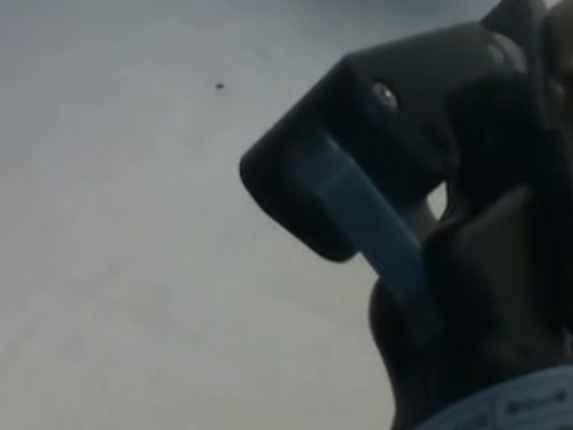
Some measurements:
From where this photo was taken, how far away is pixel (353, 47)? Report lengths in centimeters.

approximately 34.4 cm

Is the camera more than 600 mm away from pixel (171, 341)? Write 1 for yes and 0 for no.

0

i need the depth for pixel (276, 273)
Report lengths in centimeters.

approximately 41.2 cm

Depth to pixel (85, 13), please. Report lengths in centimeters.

approximately 32.3 cm

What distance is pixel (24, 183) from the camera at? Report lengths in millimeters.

approximately 364 mm

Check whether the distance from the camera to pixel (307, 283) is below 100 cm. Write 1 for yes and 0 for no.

1

